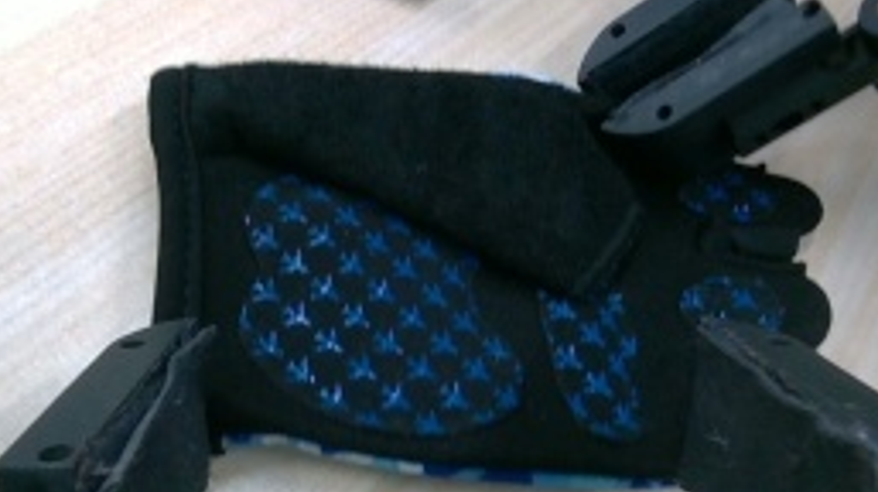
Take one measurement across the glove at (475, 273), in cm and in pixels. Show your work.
Physical size: about 11.6 cm
Endpoints: (163, 258), (822, 291)
Size in the image = sqrt((822 - 163)^2 + (291 - 258)^2) = 660 px
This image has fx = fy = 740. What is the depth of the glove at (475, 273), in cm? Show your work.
Distance from the camera = focal length * physical size / size in the image = 740 * 11.6 / 660 = 13.0 cm
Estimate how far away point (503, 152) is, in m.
0.132
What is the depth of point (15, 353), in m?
0.114
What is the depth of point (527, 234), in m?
0.127
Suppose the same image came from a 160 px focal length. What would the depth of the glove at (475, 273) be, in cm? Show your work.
Distance from the camera = focal length * physical size / size in the image = 160 * 11.6 / 660 = 2.8 cm
